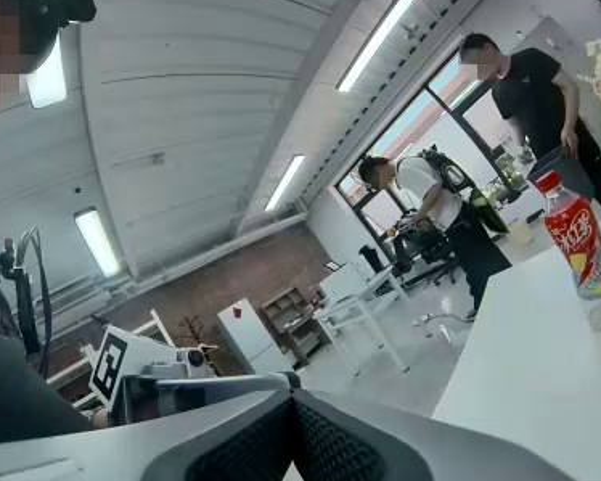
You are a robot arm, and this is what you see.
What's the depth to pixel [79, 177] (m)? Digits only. 1.682
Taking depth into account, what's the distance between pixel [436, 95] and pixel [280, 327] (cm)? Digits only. 477.9
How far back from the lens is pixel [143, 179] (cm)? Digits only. 227.9
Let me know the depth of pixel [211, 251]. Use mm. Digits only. 4073
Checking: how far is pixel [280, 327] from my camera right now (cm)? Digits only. 423.4
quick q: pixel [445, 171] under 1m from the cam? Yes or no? no
